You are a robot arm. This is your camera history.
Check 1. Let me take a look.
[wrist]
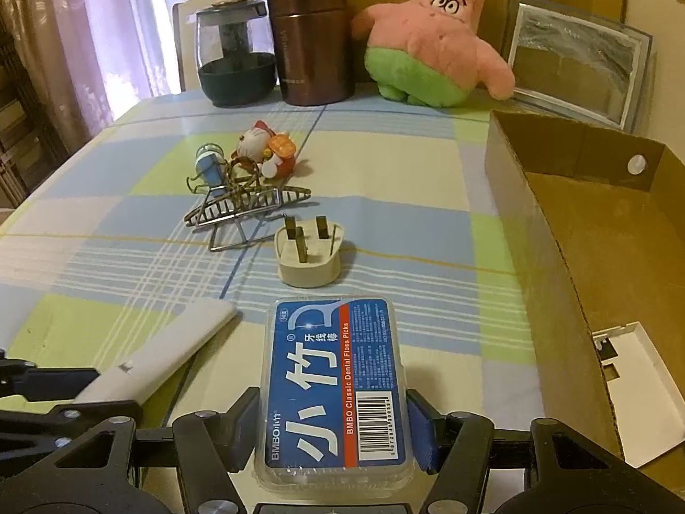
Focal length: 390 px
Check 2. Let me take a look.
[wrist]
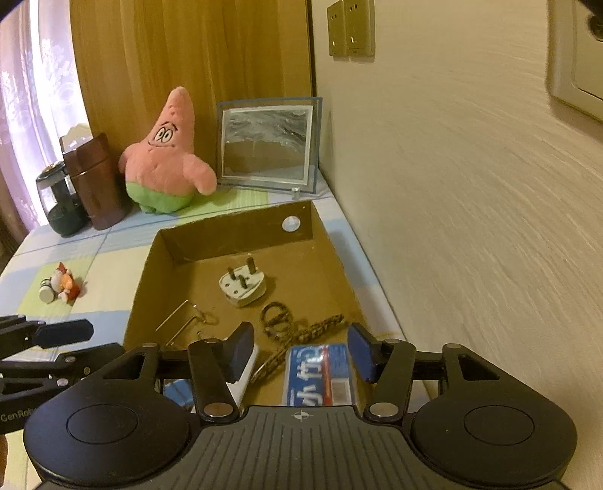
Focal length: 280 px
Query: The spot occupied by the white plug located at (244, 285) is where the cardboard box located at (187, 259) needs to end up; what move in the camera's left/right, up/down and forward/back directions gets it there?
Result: right 9.7 centimetres; down 2.9 centimetres; back 6.8 centimetres
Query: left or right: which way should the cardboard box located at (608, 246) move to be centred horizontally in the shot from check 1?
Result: left
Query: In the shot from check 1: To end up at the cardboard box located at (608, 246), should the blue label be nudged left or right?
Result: right
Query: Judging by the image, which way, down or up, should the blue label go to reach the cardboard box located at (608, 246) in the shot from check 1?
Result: up
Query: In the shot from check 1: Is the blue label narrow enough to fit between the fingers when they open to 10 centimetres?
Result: yes
